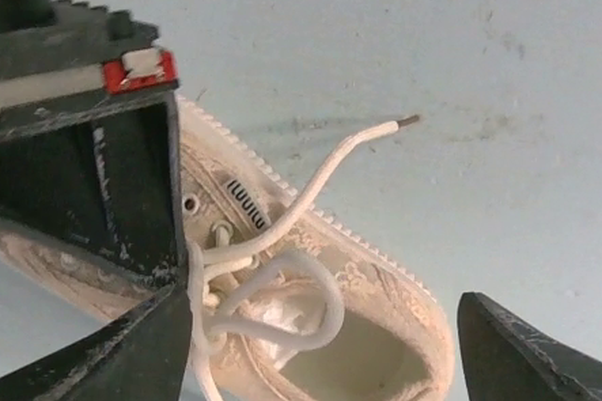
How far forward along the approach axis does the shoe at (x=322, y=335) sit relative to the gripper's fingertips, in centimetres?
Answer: 2.4 cm
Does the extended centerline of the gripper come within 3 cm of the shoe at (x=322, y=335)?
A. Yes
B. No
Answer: B
